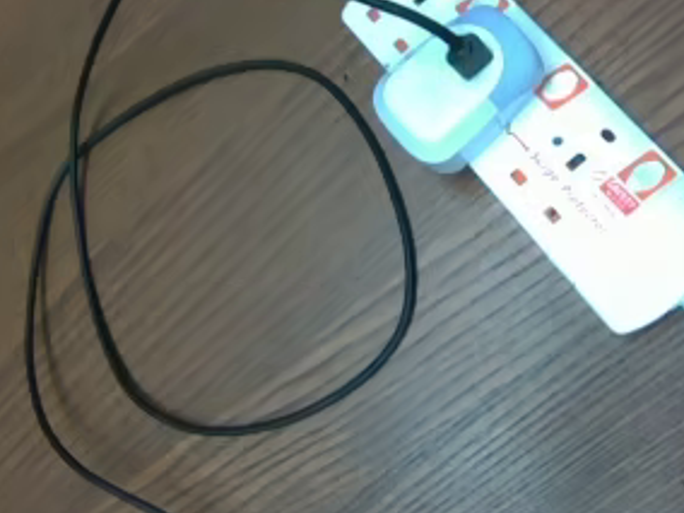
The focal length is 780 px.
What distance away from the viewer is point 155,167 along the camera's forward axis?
0.448 m

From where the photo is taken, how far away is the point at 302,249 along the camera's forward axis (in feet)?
1.349

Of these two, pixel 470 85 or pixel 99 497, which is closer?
pixel 470 85

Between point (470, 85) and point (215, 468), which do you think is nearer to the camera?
point (470, 85)

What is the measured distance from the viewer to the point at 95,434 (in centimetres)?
44.1

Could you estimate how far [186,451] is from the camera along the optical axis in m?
0.421

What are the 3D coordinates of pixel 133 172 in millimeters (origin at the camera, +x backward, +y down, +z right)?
(-452, -49, -122)

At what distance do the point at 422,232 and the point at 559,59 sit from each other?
0.103 metres

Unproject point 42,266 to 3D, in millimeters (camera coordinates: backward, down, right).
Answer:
(-466, 6, -182)

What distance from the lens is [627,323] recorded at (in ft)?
1.089

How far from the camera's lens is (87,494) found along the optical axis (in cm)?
43.7

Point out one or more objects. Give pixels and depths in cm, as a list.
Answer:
- pale adapter [441,92]: 33.5 cm

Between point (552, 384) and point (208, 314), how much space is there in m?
0.183

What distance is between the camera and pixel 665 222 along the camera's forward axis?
0.330 m

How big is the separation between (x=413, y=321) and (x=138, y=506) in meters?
0.183

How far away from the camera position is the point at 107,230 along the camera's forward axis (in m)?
0.454

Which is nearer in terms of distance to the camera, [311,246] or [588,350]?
[588,350]

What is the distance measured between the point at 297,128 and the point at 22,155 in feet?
0.611
